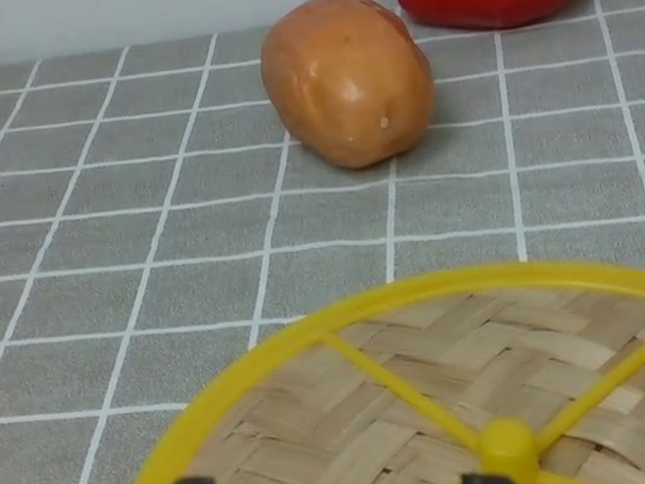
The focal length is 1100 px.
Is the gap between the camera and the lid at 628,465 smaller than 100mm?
No
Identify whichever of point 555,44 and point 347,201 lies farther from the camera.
Point 555,44, it's more distant.
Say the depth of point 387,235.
Approximately 397mm.
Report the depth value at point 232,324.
Depth: 374mm.
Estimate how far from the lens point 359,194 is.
Point 359,194 sits about 421mm away.
